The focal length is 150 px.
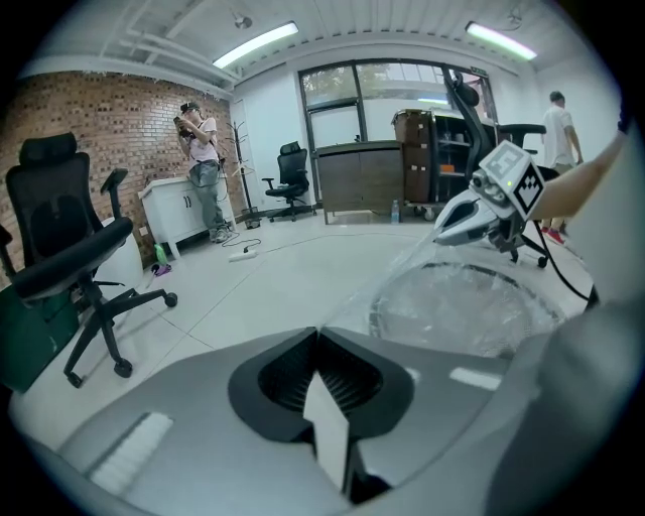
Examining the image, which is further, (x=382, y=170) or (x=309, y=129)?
(x=309, y=129)

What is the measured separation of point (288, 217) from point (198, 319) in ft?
6.657

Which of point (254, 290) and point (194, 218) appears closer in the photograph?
point (254, 290)

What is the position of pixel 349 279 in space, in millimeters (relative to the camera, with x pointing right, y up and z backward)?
(134, -99, -641)

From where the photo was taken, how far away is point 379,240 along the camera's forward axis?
101.0cm

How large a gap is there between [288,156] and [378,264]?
7.320 ft

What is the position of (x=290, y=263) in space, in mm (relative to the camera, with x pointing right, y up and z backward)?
(-154, -40, -852)

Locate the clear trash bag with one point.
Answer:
[447, 301]

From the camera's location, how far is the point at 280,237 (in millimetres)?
1356

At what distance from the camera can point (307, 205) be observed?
7.928ft

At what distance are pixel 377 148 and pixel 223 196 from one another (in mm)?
1870

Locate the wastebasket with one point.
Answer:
(375, 314)

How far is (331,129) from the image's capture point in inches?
84.09

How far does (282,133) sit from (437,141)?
221.1cm

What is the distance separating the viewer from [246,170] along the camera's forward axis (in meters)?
2.208

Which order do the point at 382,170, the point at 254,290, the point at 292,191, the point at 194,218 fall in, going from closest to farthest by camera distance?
the point at 254,290 < the point at 382,170 < the point at 194,218 < the point at 292,191

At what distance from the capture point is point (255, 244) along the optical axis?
4.130ft

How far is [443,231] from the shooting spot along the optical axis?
199 mm

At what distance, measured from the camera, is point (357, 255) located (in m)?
0.838
